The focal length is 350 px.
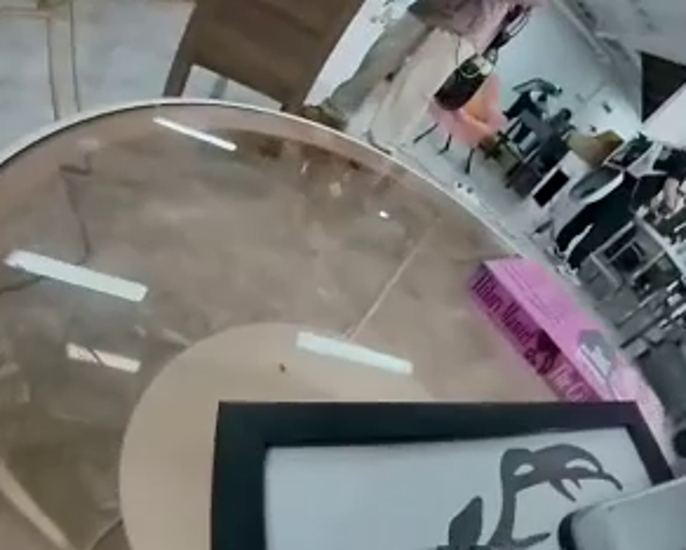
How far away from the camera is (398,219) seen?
0.45 m

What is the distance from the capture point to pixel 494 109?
2820 millimetres

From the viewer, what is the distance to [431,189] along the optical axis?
1.505 feet

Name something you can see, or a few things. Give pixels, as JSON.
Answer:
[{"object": "round desk", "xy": [34, 403]}]

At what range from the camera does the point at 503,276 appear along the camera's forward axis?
26.6 cm

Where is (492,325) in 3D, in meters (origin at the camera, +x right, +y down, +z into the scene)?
(0.118, 0.038, 0.265)

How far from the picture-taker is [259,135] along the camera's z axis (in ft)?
1.21

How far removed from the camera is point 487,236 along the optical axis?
0.47 metres

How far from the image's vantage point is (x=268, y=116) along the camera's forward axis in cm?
36.8

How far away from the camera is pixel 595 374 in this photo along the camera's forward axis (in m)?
0.23
